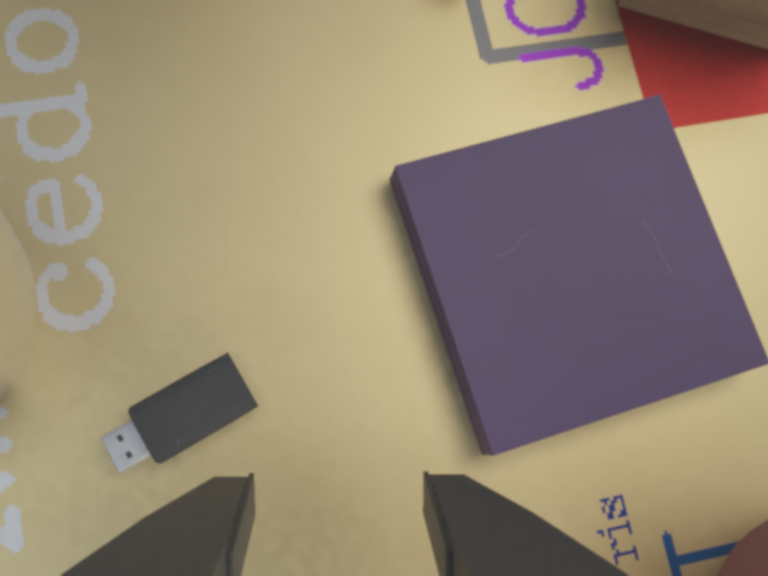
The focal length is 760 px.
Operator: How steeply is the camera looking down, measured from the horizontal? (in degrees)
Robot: 76 deg.
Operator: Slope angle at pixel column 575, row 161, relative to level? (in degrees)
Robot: 0 deg.
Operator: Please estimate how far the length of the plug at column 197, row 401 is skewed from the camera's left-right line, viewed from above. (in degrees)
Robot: 31 deg.
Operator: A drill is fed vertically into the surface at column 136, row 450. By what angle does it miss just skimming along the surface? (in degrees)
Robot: 89 deg.
